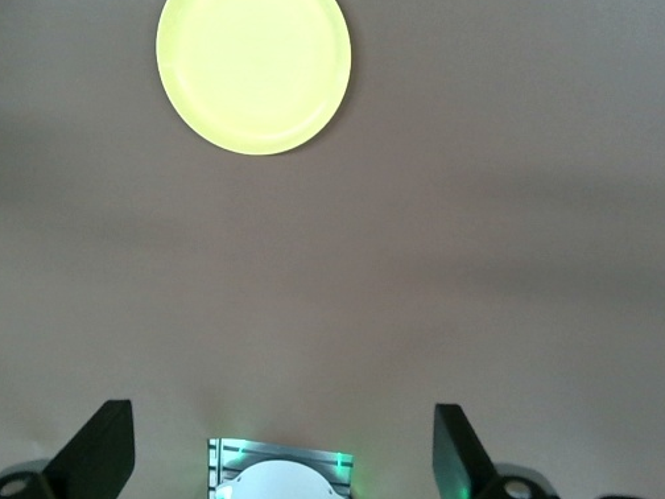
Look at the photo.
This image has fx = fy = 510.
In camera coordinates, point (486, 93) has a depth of 49.1 cm.
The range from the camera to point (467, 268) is 56.4 cm.
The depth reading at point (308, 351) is 61.8 cm.
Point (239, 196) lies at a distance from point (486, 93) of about 27.2 cm.
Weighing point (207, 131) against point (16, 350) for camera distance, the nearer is point (207, 131).
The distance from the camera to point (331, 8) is 45.8 cm.
